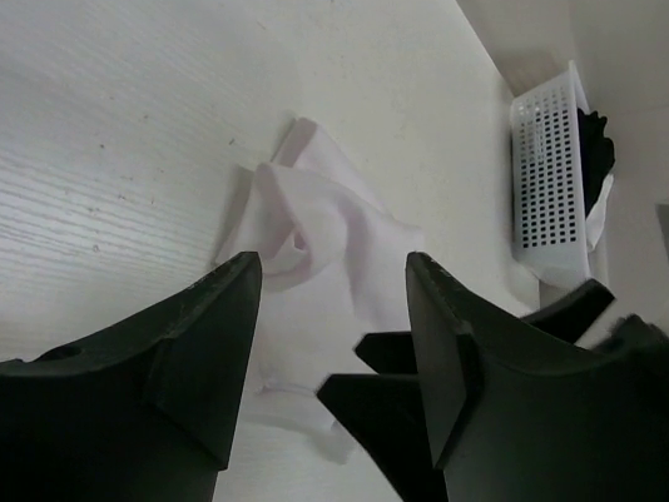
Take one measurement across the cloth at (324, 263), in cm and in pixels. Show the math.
Real size ≈ 18.1 cm
Edges: (257, 420), (362, 178)
Size in the image = √((362 − 257)² + (420 − 178)²) = 264 px
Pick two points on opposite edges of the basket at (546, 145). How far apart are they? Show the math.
Real size ≈ 10.0 cm
Edges: (513, 176), (580, 175)
Size in the image = √((580 − 513)² + (176 − 175)²) = 67 px
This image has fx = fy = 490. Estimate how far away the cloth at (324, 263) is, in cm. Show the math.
Depth = focal length × real size / size in the image = 490 × 18.1 / 264 = 33.6 cm
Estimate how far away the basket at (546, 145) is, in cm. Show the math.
Depth = focal length × real size / size in the image = 490 × 10.0 / 67 = 73.1 cm
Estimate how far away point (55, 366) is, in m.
0.07
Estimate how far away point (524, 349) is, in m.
0.07
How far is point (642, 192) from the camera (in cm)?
85.5
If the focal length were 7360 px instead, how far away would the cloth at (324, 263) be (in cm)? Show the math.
Depth = focal length × real size / size in the image = 7360 × 18.1 / 264 = 504.6 cm
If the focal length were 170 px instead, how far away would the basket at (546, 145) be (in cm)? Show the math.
Depth = focal length × real size / size in the image = 170 × 10.0 / 67 = 25.4 cm
